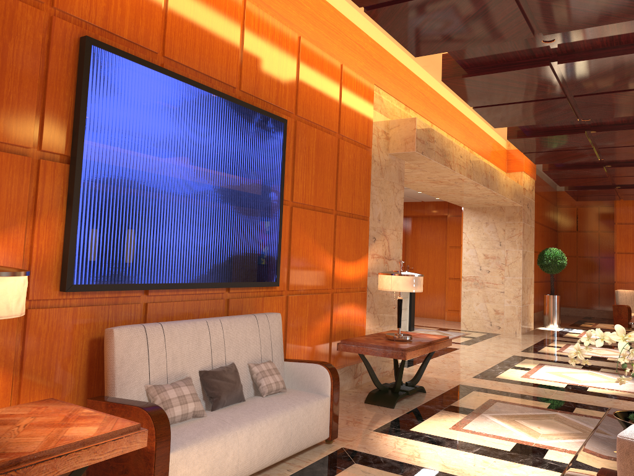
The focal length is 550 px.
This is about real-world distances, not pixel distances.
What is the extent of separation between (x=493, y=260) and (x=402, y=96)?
6.17 metres

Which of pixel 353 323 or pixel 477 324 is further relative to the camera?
pixel 477 324

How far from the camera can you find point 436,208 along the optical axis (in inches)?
561

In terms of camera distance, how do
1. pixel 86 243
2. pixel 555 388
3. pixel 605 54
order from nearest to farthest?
pixel 86 243 → pixel 605 54 → pixel 555 388

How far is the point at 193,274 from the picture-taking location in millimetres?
3838

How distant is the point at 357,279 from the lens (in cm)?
603

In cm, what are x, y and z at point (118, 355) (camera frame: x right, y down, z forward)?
(-111, 78, 306)

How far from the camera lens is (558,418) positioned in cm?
510

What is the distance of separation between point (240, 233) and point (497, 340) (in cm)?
777

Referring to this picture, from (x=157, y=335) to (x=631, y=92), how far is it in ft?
17.6

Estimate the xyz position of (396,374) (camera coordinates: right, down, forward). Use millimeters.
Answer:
(856, 1698, 5900)

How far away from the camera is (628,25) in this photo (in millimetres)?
4471

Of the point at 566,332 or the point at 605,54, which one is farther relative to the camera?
the point at 566,332

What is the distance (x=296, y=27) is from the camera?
5.09 meters

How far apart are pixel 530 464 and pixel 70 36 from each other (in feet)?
13.3

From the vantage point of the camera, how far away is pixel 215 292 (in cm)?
410

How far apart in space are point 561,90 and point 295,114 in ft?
9.67

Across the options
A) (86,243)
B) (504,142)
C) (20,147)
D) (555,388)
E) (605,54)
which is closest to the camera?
(20,147)

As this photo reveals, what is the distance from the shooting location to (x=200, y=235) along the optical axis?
3.90 metres

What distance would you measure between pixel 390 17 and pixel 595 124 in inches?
179

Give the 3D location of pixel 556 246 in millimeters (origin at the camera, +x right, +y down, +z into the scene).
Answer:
(7753, 979, 17729)

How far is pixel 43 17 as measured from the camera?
2967 mm

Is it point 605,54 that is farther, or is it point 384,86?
point 384,86
